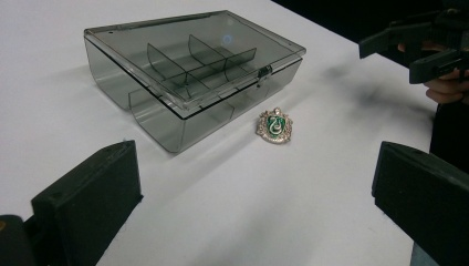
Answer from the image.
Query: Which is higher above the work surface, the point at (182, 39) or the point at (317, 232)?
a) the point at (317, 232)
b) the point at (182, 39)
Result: b
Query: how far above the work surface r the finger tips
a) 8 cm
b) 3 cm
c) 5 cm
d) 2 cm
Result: a
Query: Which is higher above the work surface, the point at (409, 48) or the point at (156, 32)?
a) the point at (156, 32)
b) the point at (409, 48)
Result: b
